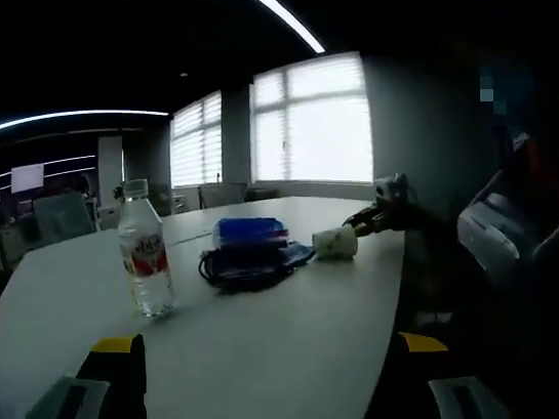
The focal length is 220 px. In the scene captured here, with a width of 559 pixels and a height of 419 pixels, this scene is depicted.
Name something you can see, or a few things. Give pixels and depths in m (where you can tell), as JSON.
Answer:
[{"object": "paper cup", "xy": [335, 242], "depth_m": 0.429}, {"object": "blue plastic packet", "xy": [250, 232], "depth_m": 0.415}, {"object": "white table", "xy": [288, 366], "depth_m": 0.162}, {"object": "clear water bottle", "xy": [145, 253]}]

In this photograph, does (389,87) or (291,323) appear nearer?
(291,323)

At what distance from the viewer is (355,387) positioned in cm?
12.9

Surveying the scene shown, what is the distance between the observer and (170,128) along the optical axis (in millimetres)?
4214

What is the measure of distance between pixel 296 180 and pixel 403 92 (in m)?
1.80

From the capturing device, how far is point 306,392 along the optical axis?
129 mm

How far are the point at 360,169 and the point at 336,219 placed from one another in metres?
1.76

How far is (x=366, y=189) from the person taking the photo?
237.7cm

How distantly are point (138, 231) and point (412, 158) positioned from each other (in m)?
2.48

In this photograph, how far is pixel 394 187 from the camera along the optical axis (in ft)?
1.51

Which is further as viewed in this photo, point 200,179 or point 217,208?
point 200,179

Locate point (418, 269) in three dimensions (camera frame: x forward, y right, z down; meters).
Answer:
(1.879, 1.473, 0.586)

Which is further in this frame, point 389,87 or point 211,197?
point 389,87

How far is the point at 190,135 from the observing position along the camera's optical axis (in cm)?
394.4

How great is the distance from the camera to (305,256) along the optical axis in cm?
42.3

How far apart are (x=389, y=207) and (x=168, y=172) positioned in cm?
478.6

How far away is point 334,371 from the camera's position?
0.15 meters

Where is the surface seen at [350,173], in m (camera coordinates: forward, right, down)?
(2.506, 0.847, -0.445)
